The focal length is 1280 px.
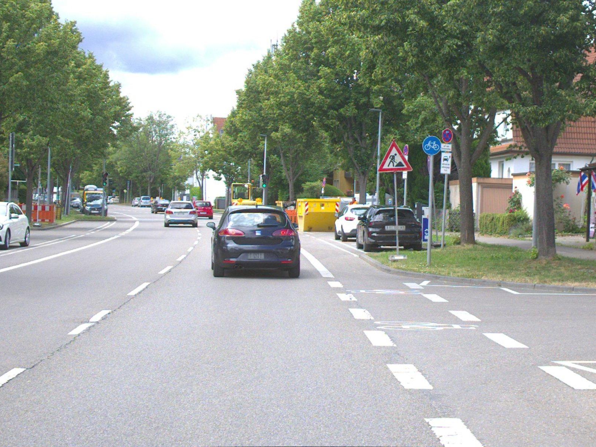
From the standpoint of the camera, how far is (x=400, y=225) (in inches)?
1510

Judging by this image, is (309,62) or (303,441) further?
(309,62)

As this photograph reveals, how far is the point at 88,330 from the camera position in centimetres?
1496

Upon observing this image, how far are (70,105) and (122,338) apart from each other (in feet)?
128

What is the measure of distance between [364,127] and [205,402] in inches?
2209

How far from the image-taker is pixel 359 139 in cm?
6736

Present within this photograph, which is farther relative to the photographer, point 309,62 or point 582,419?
point 309,62

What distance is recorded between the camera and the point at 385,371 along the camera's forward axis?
459 inches

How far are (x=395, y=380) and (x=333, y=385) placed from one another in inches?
25.3

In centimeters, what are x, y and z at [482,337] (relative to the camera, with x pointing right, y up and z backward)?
(213, -131, -1473)

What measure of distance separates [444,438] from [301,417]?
1.32m

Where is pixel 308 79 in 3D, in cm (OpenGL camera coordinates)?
(53, 706, -6299)

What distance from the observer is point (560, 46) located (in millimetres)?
25551

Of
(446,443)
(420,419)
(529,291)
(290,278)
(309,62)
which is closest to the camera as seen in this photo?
(446,443)

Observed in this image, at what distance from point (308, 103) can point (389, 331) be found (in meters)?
48.4

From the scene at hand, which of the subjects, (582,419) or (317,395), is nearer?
(582,419)

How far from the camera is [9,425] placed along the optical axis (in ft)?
28.1

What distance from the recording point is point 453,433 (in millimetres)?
8459

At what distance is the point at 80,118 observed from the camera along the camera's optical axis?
166 feet

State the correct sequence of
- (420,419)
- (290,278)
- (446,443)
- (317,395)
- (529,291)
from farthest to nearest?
(290,278), (529,291), (317,395), (420,419), (446,443)

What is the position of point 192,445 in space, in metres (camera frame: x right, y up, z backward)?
(-0.66, -1.38, -8.01)

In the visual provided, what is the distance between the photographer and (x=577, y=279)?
24248 millimetres

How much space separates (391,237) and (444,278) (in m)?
13.0
